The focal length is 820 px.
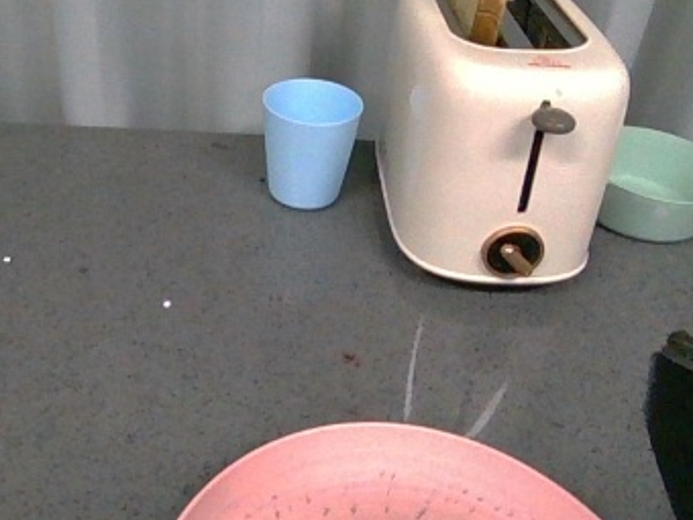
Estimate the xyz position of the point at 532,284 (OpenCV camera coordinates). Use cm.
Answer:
(12.9, 1.6, 59.8)

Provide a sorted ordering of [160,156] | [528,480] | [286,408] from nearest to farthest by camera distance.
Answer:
[528,480], [286,408], [160,156]

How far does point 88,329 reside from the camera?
0.508 metres

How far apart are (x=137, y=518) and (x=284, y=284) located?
0.204 meters

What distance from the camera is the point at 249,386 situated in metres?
0.487

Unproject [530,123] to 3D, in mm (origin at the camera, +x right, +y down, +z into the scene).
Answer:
(110, -83, 504)

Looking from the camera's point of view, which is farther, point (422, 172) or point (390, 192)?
point (390, 192)

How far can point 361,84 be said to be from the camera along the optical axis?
0.737 meters

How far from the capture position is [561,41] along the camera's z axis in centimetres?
56.5

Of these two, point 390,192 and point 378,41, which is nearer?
point 390,192

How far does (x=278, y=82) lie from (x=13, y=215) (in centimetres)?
25.8

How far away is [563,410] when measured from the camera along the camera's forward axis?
504mm

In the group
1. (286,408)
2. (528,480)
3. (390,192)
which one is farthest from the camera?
(390,192)

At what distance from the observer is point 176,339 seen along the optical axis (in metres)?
0.511

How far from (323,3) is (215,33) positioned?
9.8 centimetres

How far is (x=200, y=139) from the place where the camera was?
2.391 feet

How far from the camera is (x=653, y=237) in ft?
2.161

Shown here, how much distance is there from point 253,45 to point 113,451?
1.280 feet

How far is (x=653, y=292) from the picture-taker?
23.91 inches

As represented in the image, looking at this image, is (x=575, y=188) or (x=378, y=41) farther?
(x=378, y=41)

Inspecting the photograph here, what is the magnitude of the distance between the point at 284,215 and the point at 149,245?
0.362ft

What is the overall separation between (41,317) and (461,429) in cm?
26.9

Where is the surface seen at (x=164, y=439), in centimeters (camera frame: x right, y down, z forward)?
(-10.1, 9.8, 44.8)
